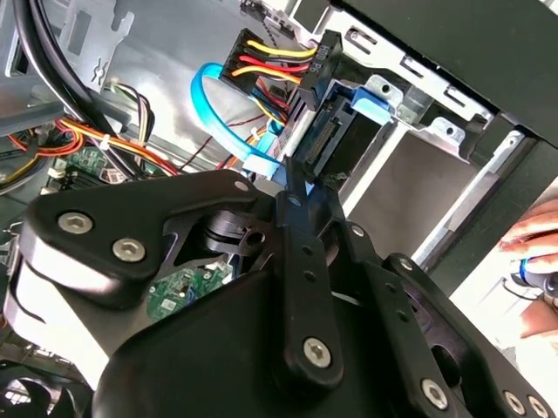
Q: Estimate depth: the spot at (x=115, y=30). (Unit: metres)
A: Around 0.220 metres.
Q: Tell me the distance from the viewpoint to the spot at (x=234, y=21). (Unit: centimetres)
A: Around 27.2 centimetres.
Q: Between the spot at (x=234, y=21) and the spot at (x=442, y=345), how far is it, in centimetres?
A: Around 27.0 centimetres.
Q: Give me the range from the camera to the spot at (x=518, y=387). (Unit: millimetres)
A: Around 81 millimetres.
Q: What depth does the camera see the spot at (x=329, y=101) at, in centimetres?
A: Around 15.8 centimetres.
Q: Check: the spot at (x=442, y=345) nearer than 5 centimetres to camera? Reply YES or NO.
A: NO.
